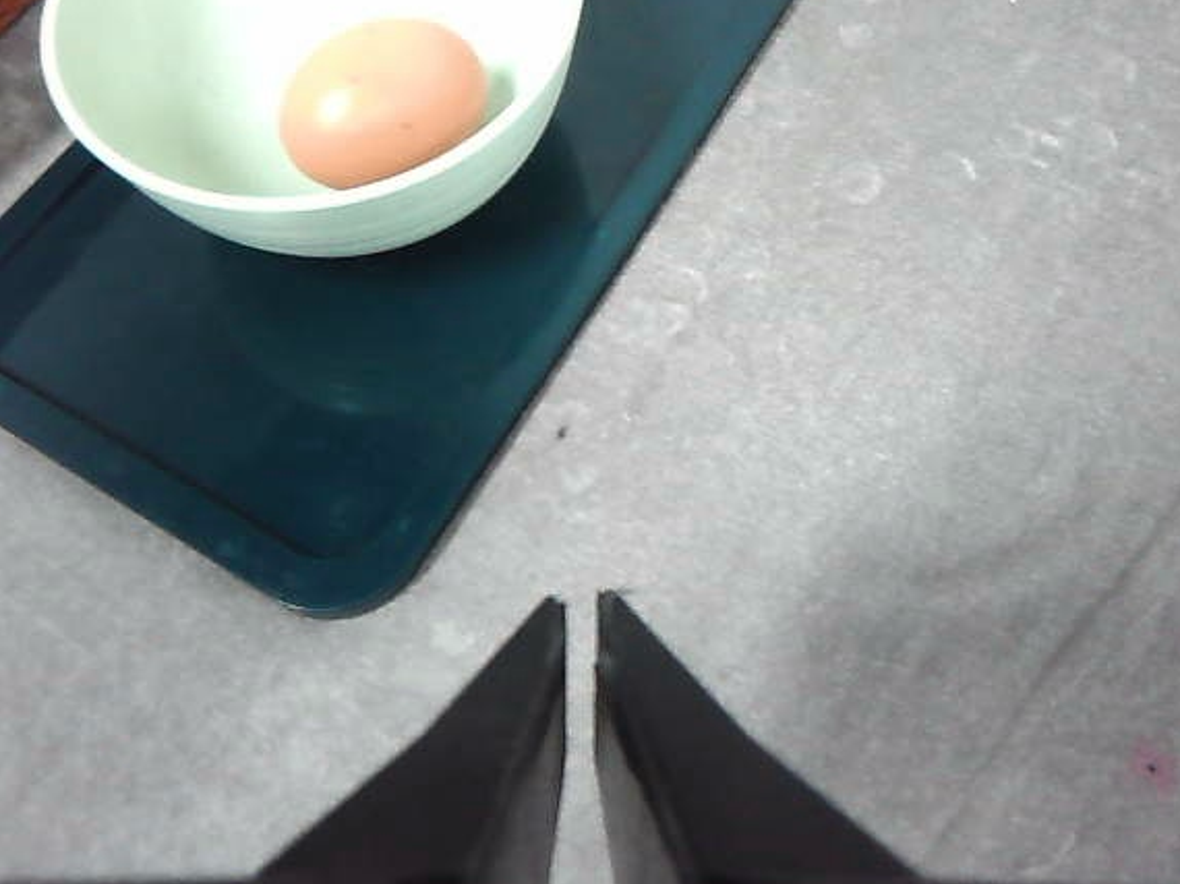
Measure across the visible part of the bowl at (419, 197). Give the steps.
Actual size ≈ 12.2 cm
Edge pixels: (44, 82), (564, 82)
Size in pixels = 564 - 44 = 520 px
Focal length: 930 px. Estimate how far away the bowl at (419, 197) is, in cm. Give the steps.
Depth = focal length × actual size / size in pixels = 930 × 12.2 / 520 = 21.8 cm
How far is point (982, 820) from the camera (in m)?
0.210
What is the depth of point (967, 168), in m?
0.278
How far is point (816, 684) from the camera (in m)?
0.223
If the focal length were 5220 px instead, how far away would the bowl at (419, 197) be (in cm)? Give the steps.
Depth = focal length × actual size / size in pixels = 5220 × 12.2 / 520 = 122.5 cm
